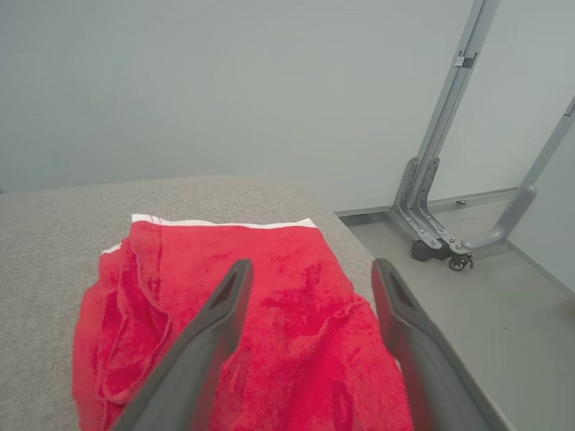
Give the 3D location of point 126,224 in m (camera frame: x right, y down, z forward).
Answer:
(-0.140, 0.008, 0.263)

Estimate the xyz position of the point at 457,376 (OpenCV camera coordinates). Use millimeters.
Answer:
(37, 35, 59)

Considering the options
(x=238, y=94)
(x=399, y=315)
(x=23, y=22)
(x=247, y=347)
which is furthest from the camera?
(x=238, y=94)

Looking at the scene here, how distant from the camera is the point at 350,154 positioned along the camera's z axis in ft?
2.558

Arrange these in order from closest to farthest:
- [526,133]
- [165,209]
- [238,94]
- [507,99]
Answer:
[165,209] → [238,94] → [507,99] → [526,133]

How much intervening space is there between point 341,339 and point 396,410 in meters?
0.045

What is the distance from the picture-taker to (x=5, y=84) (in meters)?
0.487

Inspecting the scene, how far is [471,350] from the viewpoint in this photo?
581 millimetres

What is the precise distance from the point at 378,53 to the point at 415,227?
1.548 feet

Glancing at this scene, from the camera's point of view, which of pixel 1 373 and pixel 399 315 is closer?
pixel 399 315

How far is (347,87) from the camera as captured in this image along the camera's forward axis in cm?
67.4

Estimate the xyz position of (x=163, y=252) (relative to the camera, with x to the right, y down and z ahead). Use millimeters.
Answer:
(-66, 20, 160)

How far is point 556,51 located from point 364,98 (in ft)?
2.012

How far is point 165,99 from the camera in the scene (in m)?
0.576

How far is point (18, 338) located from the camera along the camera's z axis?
0.162 m

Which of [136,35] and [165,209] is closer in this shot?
[165,209]

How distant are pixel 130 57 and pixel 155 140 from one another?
14.7 centimetres

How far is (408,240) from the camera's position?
87.2 cm

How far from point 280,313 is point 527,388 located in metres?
0.667

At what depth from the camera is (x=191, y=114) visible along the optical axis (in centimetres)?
60.5

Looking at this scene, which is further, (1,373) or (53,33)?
(53,33)

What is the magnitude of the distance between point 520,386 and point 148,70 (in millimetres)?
916

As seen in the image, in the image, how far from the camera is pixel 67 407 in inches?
5.36
